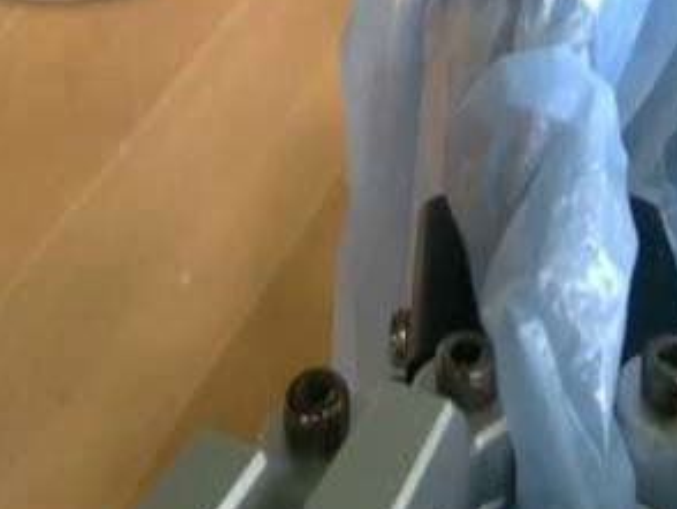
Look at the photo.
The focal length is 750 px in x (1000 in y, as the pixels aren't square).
<question>What distance separates pixel (261, 192) from the camera?</question>
<answer>Approx. 577 mm.</answer>
<question>How far from the camera would you say pixel (650, 434) is?</question>
<answer>Approx. 86 mm.</answer>
<question>Please tell me the depth of pixel (88, 208) as seen from the camera.</question>
<answer>Approx. 583 mm.</answer>
